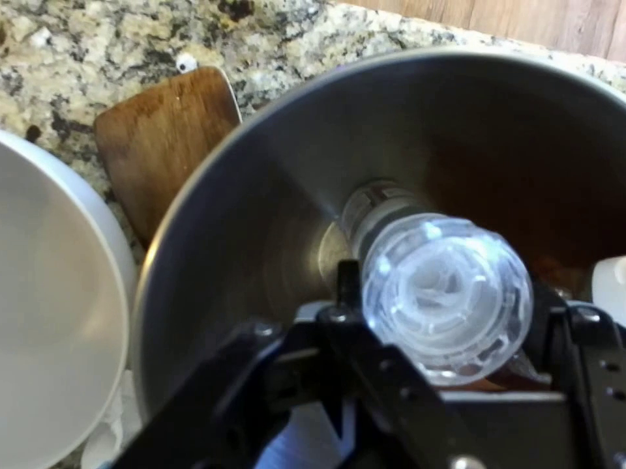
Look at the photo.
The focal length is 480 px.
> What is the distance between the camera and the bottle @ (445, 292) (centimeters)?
I'd say 15.0 centimeters.
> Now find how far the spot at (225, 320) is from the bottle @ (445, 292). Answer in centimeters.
I'd say 9.6 centimeters.
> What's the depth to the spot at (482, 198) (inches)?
Depth: 9.2 inches.
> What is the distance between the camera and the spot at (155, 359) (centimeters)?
About 15.3 centimeters.
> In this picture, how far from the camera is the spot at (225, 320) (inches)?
Maybe 8.0 inches.
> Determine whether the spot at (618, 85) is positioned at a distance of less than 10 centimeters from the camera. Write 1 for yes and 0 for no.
0
